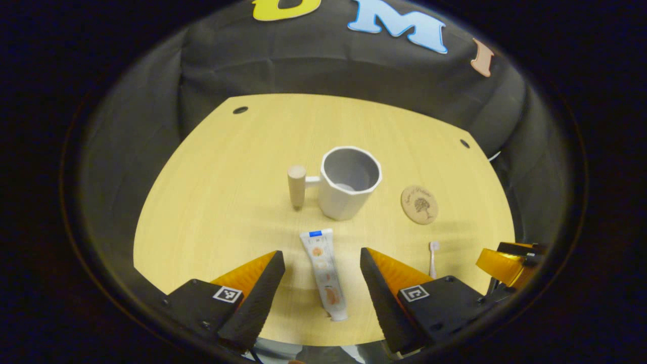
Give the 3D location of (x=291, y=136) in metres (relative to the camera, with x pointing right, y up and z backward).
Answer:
(-0.087, 0.156, -0.429)

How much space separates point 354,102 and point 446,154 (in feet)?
1.43

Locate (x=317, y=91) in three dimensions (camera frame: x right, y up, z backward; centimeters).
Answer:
(-2.4, 47.8, -61.7)

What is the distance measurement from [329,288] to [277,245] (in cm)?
12.3

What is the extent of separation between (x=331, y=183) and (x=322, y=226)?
0.391 ft

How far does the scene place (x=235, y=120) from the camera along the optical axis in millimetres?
478

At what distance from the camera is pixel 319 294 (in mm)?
210

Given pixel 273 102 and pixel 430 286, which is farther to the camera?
pixel 273 102

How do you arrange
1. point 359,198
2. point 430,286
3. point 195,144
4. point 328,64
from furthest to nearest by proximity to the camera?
1. point 328,64
2. point 195,144
3. point 359,198
4. point 430,286

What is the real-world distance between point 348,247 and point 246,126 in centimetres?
49.3

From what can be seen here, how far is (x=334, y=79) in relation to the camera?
1.816ft

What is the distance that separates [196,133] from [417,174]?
0.74m

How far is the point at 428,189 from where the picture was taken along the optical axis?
34.3cm

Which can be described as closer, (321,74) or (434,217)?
(434,217)

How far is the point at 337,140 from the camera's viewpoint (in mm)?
426

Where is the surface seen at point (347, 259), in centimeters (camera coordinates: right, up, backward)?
(4.2, -14.5, -25.0)

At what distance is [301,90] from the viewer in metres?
0.62

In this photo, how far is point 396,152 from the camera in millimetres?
414

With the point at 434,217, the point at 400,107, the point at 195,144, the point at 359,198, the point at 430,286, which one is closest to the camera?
the point at 430,286

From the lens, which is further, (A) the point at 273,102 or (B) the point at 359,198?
(A) the point at 273,102

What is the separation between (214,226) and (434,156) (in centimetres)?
63.0

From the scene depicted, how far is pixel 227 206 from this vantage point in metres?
0.29

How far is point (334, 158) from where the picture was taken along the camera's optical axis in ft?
0.83
